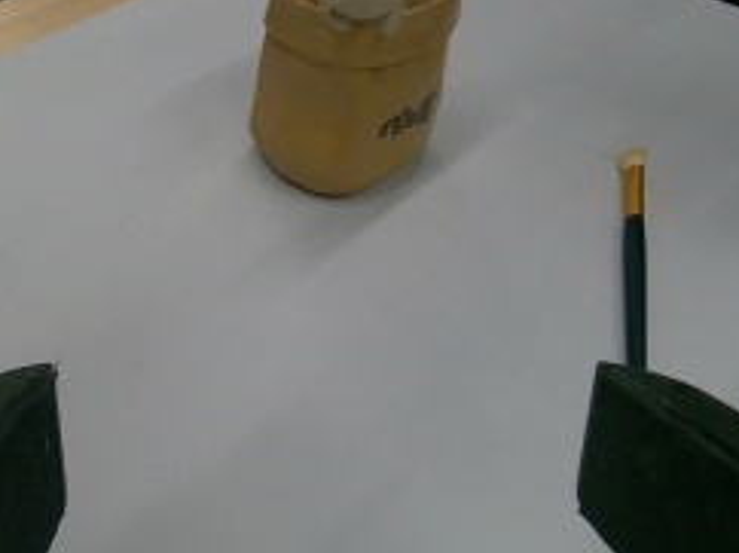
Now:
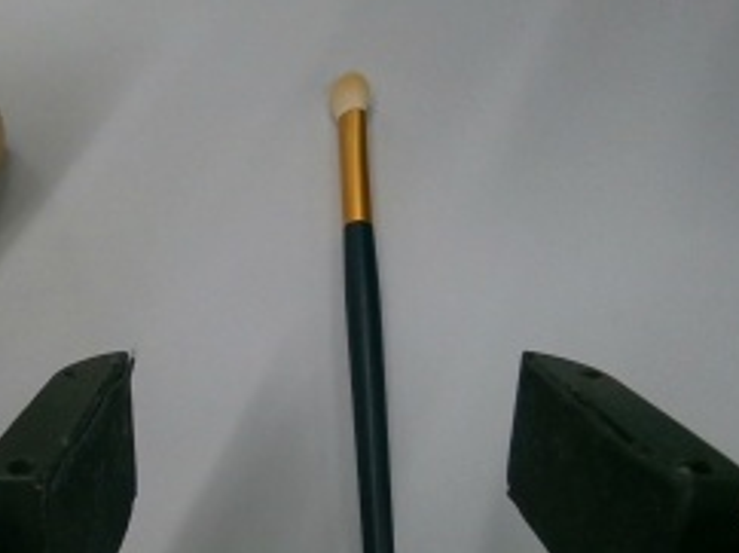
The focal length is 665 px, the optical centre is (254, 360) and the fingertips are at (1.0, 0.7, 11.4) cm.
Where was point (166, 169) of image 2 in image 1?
[516, 171]
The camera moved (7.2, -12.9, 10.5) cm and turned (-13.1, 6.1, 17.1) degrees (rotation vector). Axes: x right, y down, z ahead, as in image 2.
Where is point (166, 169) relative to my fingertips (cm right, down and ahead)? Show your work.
Match in image 1: (516, 171)
Lens distortion: small
With the camera's turn undone = (516, 171) rotated by (13.1, -6.1, -17.1) degrees = (367, -63)
Disparity in y = -63 - 169 = -232 px
Pixels from centre = -63 - 360 = -423 px
Depth = (focal length * move down - pixels from centre * move ahead) / disparity = (665 * (-12.9) - (-423) * 10.5) / (-232) = (-8578.5 - (-4441.5)) / (-232) = -4137 / (-232) = 17.8 cm
Right of the camera = (x - centre x) * depth / focal length = (166 - 254) * 17.8 / 665 = -2.4 cm
Down from the camera = (y - centre y) * depth / focal length = (169 - 360) * 17.8 / 665 = -5.1 cm
Offset = (right, down, depth) - fingertips = (-2.4, -5.1, 17.8) - (1.0, 0.7, 11.4) = (-3.4, -5.8, 6.4) cm
Would the fingertips close on that exact spot? no
